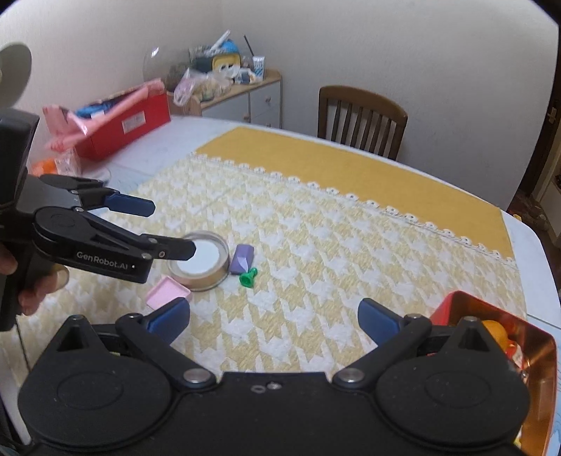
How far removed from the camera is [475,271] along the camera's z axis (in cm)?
30.2

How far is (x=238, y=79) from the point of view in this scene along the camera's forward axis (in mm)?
977

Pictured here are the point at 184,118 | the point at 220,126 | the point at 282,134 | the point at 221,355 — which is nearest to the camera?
the point at 221,355

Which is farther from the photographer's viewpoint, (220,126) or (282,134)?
(220,126)

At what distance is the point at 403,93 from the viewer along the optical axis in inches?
35.84

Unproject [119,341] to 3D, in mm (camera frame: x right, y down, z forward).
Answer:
(-53, 35, 73)

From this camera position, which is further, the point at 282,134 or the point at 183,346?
the point at 282,134

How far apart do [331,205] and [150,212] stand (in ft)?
0.874

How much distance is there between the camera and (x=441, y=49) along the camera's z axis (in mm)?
689

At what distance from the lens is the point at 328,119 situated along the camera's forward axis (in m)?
1.157

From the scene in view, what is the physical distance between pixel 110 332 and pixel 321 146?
1.833ft

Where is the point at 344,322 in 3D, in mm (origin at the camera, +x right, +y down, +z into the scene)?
(73, 88, 262)

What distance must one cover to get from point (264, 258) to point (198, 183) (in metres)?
0.215

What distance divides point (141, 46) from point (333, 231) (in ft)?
3.094

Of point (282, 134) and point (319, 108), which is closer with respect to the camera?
point (282, 134)

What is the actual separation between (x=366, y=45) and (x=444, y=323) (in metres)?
1.145

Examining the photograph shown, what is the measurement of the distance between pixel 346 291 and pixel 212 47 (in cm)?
118.2

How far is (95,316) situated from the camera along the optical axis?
251mm

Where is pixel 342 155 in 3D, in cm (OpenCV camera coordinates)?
(14.1, -17.7, 52.1)

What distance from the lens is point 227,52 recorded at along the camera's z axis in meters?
0.921

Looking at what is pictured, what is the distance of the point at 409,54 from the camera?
2.550 ft

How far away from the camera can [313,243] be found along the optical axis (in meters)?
0.344

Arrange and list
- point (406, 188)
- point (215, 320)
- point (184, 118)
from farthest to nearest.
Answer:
1. point (184, 118)
2. point (406, 188)
3. point (215, 320)
